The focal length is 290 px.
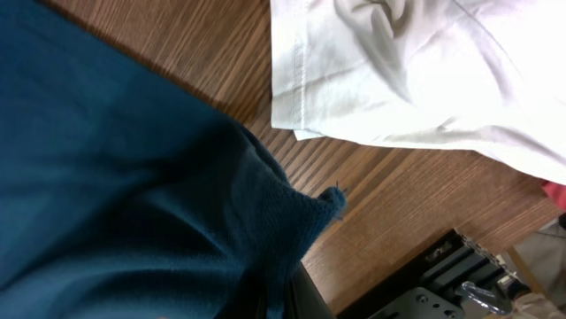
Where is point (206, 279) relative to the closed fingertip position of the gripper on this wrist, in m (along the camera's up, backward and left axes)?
(-0.048, -0.102, 0.051)

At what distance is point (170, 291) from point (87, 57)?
168 millimetres

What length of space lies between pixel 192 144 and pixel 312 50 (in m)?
0.107

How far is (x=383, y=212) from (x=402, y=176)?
37 millimetres

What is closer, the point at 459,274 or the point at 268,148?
the point at 268,148

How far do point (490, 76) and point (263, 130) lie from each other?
14.6 centimetres

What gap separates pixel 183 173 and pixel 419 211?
0.638 feet

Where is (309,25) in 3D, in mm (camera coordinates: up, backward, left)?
(77, -165, -17)

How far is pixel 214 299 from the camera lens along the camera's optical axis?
194 millimetres

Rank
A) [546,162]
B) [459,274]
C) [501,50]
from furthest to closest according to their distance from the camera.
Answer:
[459,274], [546,162], [501,50]

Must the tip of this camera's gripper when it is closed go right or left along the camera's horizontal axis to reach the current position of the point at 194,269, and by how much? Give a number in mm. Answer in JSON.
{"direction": "left", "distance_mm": 59}

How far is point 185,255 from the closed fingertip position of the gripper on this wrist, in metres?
0.123

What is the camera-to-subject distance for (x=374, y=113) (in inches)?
7.46

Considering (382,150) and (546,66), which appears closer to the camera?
(546,66)

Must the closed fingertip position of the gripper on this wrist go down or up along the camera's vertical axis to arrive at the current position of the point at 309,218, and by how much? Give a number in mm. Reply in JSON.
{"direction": "up", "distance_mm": 18}

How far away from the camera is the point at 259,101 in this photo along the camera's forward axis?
200mm

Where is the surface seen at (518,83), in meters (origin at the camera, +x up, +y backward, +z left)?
(0.044, -0.166, -0.139)

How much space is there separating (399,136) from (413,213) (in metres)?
0.083

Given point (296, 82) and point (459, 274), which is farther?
point (459, 274)

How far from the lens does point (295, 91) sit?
18.4 cm

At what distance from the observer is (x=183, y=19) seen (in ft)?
0.580

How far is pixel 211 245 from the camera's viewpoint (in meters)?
0.188

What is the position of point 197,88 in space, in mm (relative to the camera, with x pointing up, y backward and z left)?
(49, -197, 57)

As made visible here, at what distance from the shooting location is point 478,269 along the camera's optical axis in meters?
0.246

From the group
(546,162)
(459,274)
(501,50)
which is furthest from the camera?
(459,274)

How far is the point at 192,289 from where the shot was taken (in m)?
0.199

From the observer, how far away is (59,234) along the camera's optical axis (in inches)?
9.21
